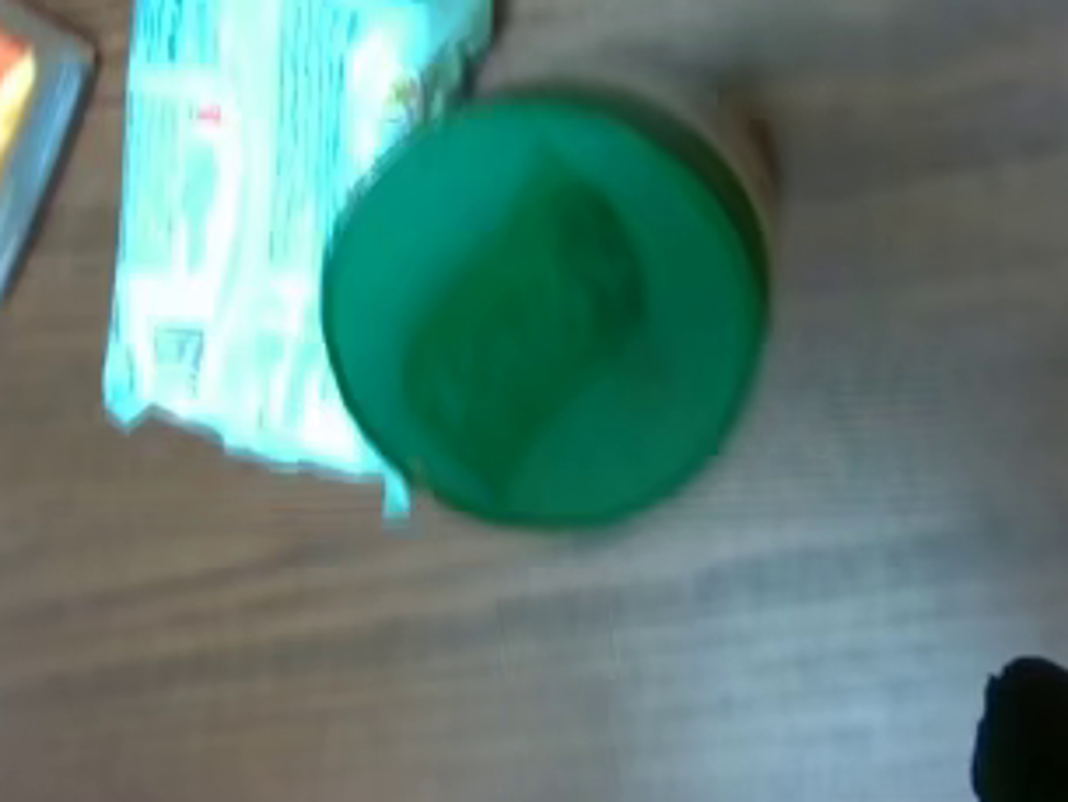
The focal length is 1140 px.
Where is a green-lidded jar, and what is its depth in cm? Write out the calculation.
Location: (544, 271)
Edges: (323, 301), (768, 301)
Size in the image = 768 - 323 = 445 px
Actual size: about 6.5 cm
Depth = focal length * actual size / size in the image = 1140 * 6.5 / 445 = 16.7 cm
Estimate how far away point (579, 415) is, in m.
0.166
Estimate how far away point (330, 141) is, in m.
0.226
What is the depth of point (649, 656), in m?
0.268
